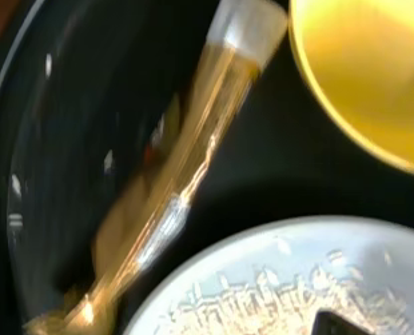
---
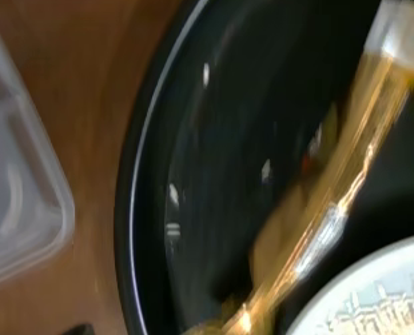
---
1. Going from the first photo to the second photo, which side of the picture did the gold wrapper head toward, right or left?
Right.
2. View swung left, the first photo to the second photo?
Yes.
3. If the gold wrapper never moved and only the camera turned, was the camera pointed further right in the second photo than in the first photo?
No.
